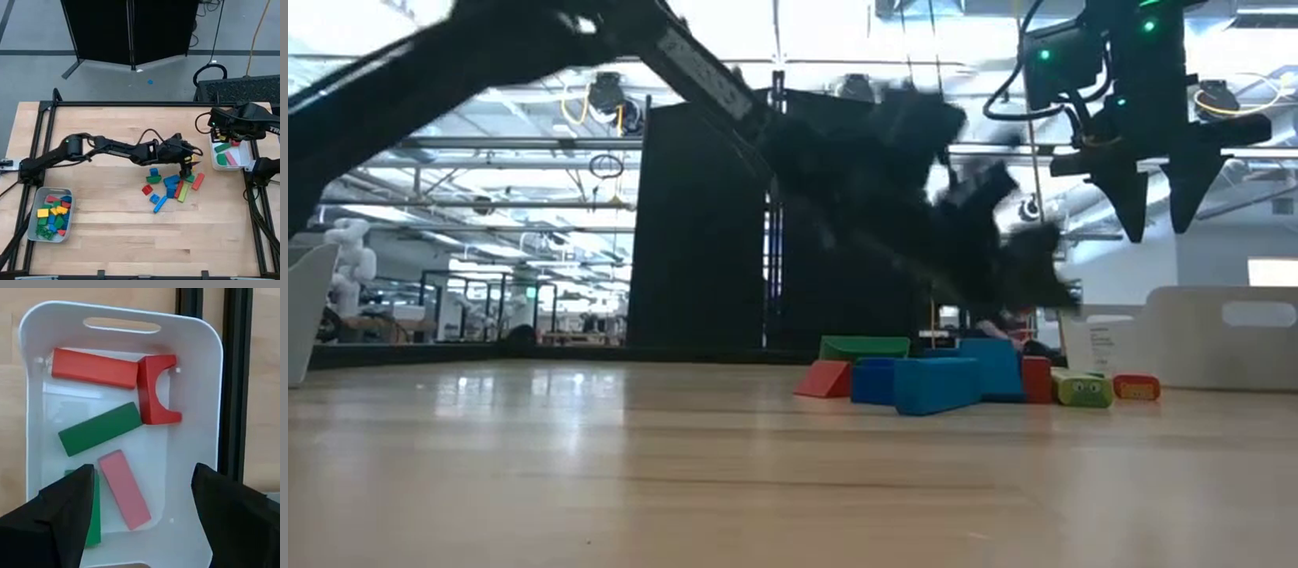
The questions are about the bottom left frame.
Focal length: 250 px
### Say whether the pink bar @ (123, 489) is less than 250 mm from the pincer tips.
yes

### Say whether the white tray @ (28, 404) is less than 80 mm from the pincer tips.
no

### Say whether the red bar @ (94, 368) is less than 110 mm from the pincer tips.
no

